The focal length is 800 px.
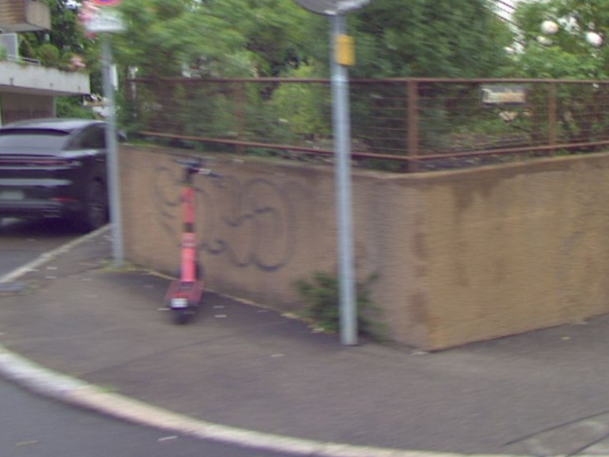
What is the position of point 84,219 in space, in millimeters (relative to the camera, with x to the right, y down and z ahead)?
(-3266, -116, 11701)

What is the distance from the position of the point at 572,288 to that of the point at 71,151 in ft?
23.5

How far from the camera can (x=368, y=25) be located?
6.77 m

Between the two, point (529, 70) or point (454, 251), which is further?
point (529, 70)

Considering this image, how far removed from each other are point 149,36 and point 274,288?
108 inches

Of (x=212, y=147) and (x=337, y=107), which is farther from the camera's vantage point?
(x=212, y=147)

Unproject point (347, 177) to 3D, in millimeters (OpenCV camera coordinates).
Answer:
(323, -385, 6314)

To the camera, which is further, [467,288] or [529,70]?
[529,70]

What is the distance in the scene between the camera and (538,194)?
22.7 ft

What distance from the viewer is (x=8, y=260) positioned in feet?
31.2

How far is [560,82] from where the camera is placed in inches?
306

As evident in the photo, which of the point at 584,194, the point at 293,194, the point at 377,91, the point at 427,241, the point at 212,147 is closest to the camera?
the point at 427,241

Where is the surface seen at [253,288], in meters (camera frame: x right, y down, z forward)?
(-0.47, 0.53, 7.34)

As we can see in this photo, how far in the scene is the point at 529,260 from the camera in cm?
687

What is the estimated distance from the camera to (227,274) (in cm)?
761

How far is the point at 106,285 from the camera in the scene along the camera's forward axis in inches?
303

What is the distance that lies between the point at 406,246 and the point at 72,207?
21.9ft

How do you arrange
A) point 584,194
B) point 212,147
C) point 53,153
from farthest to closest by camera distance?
point 53,153
point 212,147
point 584,194

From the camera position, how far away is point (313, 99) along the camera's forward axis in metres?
7.07

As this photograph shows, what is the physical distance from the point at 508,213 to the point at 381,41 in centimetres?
170

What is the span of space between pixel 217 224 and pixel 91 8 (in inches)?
95.8

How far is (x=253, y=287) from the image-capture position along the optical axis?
24.1ft

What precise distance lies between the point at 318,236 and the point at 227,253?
1238 mm
